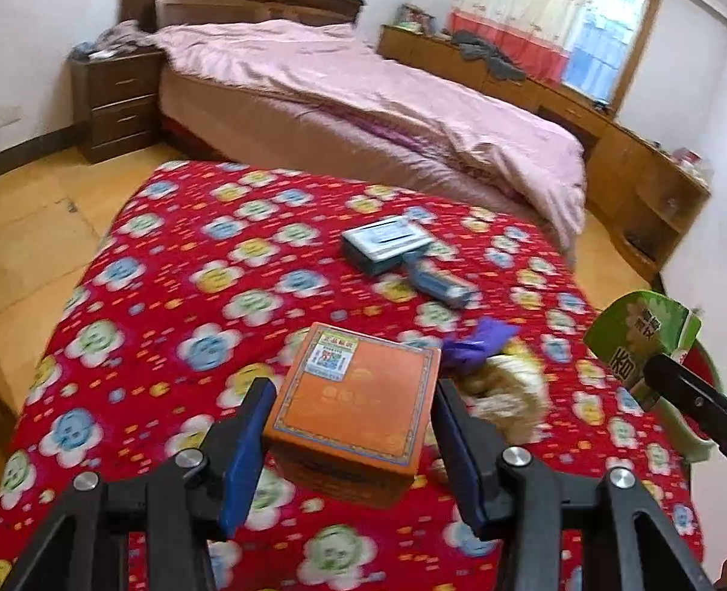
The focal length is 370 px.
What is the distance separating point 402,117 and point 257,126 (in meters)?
0.54

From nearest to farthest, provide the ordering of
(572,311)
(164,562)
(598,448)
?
1. (164,562)
2. (598,448)
3. (572,311)

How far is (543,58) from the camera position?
255.7cm

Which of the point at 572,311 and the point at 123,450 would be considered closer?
the point at 123,450

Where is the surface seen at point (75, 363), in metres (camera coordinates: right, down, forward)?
(-0.196, 0.047, 0.195)

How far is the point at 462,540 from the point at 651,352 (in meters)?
0.15

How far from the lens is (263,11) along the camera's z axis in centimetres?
180.5

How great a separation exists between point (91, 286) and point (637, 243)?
3025 millimetres

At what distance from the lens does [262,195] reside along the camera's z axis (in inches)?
15.97

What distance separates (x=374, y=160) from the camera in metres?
1.03

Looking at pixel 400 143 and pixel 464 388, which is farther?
pixel 400 143

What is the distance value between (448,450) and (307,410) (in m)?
0.04

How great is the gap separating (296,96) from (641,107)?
10.318 ft

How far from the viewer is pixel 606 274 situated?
1.89m

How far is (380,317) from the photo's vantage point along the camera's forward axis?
308mm

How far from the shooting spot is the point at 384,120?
1.03m

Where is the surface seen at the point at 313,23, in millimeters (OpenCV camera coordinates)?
(-358, -2011, 2189)

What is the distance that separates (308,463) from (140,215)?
33.5cm

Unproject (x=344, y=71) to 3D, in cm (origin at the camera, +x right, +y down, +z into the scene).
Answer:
(-8.3, -102.5, 147.9)

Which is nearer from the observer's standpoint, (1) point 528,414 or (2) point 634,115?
(1) point 528,414

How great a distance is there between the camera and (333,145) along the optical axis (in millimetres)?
1075

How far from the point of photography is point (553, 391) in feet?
0.96

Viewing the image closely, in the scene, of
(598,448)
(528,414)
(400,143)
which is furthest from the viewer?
(400,143)
